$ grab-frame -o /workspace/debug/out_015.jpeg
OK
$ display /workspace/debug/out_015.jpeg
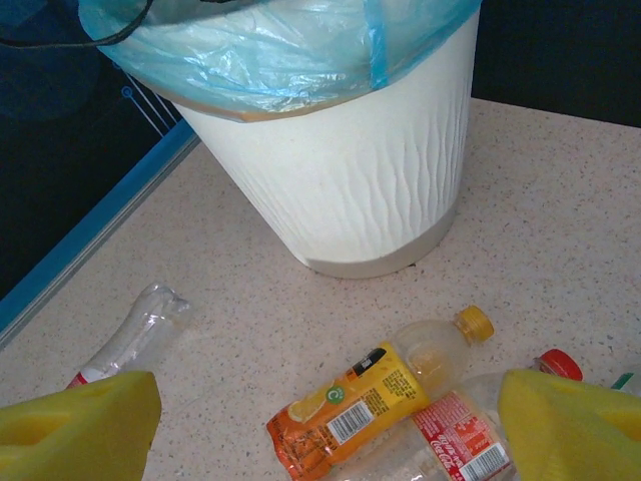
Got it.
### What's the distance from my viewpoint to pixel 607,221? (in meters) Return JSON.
{"answer_m": 0.386}

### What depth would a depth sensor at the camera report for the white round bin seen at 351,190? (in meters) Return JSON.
{"answer_m": 0.291}

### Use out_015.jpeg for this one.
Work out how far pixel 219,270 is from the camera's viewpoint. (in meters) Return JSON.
{"answer_m": 0.490}

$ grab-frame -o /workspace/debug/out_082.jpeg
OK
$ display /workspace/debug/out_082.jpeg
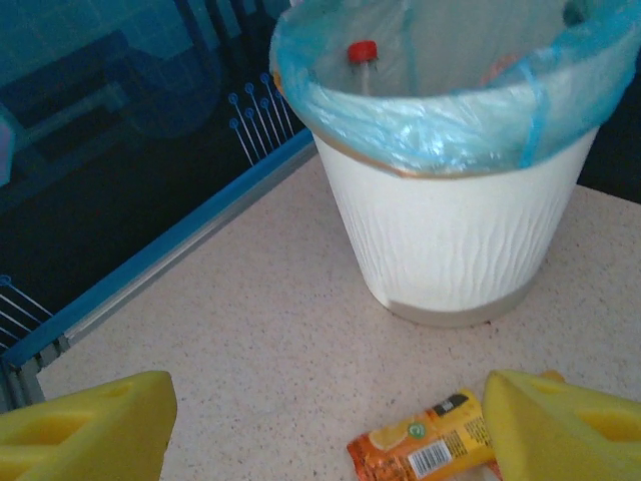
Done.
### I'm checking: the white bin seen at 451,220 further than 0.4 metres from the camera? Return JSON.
{"answer": false}

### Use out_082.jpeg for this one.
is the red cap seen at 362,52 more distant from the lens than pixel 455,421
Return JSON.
{"answer": true}

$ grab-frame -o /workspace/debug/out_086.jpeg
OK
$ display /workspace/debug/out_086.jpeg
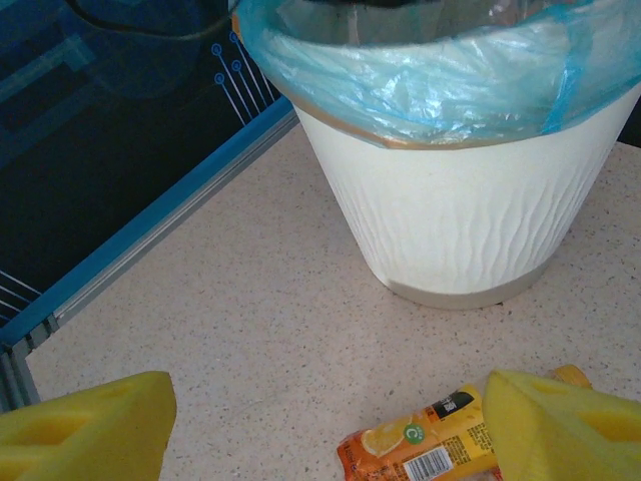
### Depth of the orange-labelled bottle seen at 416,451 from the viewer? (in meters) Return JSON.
{"answer_m": 0.291}

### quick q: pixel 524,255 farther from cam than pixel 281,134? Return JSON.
{"answer": false}

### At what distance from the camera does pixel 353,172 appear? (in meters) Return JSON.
{"answer_m": 0.268}

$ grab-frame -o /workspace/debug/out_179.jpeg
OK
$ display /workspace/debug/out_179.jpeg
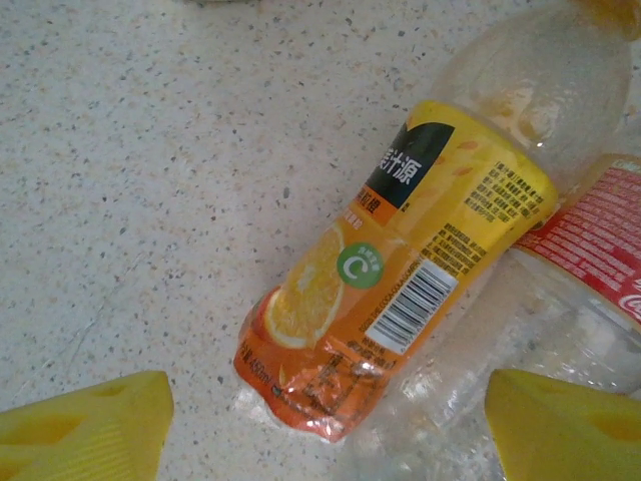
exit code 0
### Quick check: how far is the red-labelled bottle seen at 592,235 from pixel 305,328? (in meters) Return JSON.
{"answer_m": 0.099}

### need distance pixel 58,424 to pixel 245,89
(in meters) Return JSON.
{"answer_m": 0.167}

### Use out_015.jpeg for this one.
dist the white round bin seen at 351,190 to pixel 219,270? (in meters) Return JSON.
{"answer_m": 0.258}

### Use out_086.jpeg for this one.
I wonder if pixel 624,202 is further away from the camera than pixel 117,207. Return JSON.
{"answer": false}

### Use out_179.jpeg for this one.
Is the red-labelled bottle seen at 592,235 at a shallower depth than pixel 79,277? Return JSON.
{"answer": true}

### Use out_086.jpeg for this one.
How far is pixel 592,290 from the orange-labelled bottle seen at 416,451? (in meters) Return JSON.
{"answer_m": 0.239}

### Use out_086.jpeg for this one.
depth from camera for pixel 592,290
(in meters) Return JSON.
{"answer_m": 0.379}

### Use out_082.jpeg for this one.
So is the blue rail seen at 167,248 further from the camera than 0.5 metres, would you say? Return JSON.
{"answer": true}

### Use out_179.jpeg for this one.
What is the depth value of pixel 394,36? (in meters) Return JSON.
{"answer_m": 0.182}

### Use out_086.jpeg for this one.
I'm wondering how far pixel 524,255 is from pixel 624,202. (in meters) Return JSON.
{"answer_m": 0.199}

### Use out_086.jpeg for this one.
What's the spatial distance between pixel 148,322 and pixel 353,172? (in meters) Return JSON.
{"answer_m": 0.369}

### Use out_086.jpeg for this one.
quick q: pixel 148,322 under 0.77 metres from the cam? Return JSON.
{"answer": true}

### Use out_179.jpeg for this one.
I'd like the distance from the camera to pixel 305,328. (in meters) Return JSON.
{"answer_m": 0.138}

